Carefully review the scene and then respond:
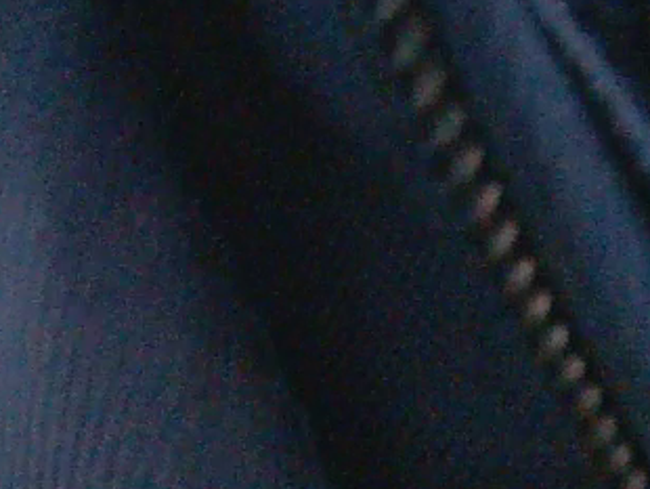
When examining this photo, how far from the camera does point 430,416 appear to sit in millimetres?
62

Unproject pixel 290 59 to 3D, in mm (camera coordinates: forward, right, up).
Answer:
(56, -2, 12)

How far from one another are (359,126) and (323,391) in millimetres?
20

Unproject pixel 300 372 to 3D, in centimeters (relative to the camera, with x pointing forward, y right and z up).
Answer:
(6.3, -0.2, -1.0)

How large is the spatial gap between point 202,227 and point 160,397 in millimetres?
12

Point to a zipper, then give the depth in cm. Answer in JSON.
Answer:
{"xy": [493, 254], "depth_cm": 5.5}

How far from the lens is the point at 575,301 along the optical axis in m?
0.056

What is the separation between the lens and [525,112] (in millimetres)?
56

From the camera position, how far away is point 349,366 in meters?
0.062

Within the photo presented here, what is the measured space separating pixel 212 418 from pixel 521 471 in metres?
0.023

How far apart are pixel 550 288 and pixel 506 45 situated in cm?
1.6

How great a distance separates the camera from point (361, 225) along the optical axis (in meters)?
0.058

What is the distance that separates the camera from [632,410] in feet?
0.187

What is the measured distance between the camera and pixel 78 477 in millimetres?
57

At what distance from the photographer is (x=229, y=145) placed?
0.059m
